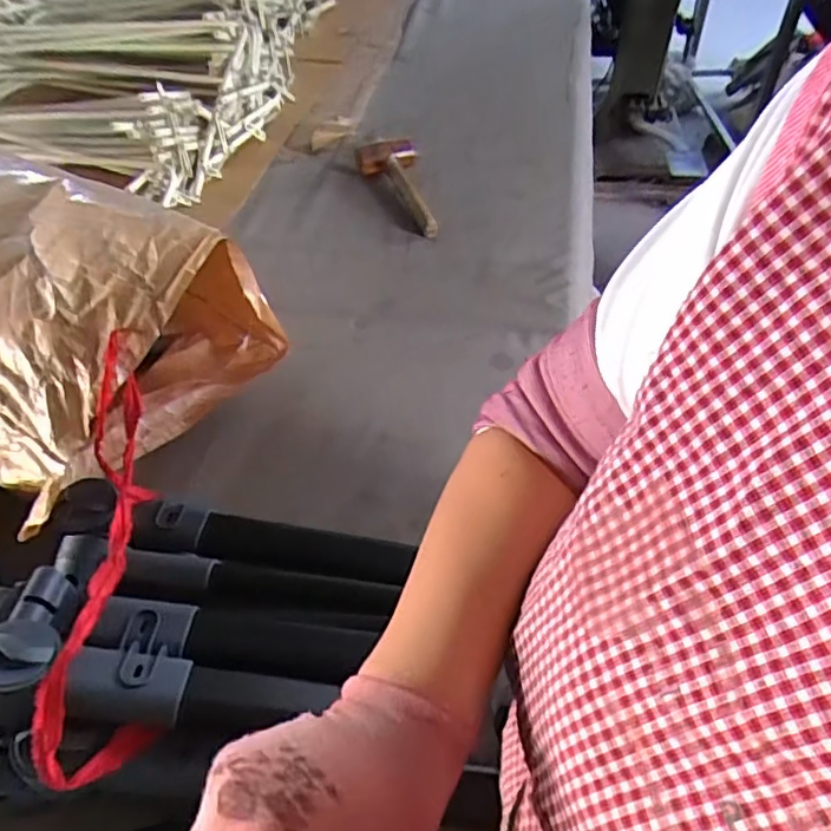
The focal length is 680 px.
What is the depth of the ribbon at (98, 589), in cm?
61.6
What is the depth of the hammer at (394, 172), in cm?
118.7
